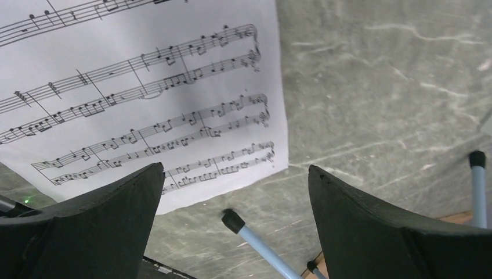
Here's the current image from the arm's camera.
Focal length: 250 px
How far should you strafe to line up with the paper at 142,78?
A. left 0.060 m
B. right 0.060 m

A

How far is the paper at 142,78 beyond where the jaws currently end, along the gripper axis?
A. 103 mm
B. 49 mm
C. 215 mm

B

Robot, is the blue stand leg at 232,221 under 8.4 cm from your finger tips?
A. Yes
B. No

B

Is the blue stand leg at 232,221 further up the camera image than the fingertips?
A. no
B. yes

A

